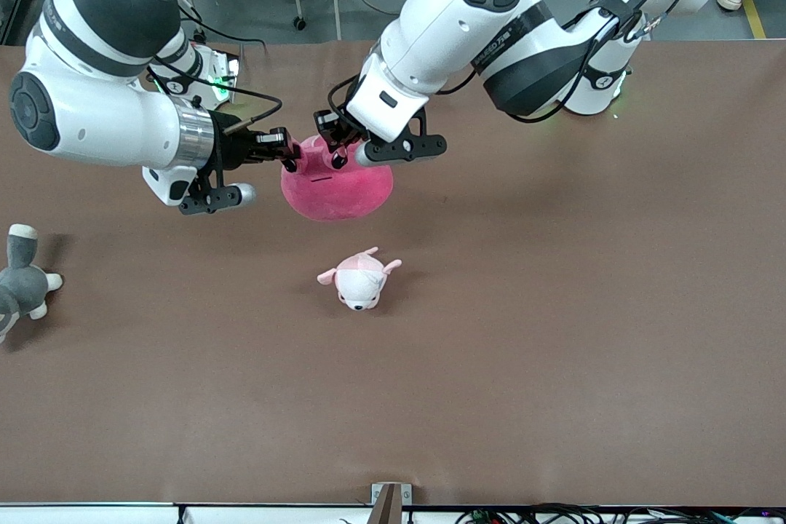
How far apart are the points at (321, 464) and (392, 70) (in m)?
0.798
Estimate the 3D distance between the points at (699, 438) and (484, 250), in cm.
58.9
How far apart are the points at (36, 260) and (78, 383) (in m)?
0.330
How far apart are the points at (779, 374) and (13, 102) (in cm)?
138.0
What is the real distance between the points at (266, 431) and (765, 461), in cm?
101.9
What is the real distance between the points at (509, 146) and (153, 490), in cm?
113.5
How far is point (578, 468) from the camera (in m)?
0.971
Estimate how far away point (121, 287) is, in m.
1.130
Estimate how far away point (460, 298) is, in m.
1.104
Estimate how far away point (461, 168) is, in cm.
123.1
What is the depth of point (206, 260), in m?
1.152
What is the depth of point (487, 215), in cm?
118.2
